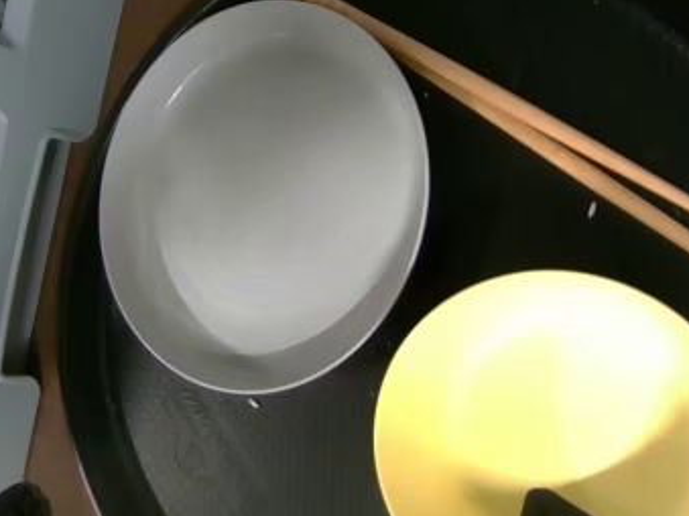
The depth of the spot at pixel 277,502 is 314 millimeters.
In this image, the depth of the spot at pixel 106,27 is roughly 384 millimeters.
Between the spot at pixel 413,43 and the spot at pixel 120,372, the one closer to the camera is the spot at pixel 413,43.
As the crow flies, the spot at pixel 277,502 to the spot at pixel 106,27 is 287 millimeters.
